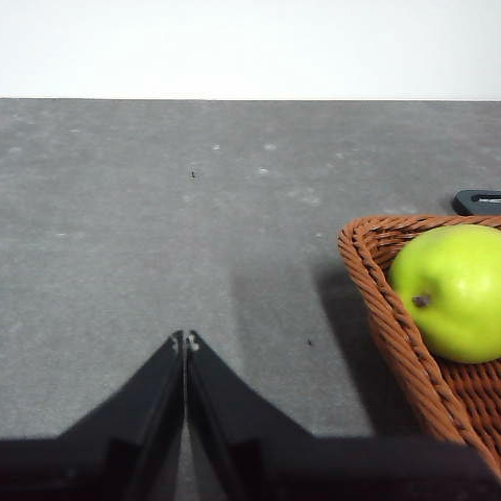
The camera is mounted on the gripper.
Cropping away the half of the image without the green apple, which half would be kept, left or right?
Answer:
Right.
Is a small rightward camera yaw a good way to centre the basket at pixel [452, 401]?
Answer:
Yes.
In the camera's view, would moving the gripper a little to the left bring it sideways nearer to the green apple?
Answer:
No.
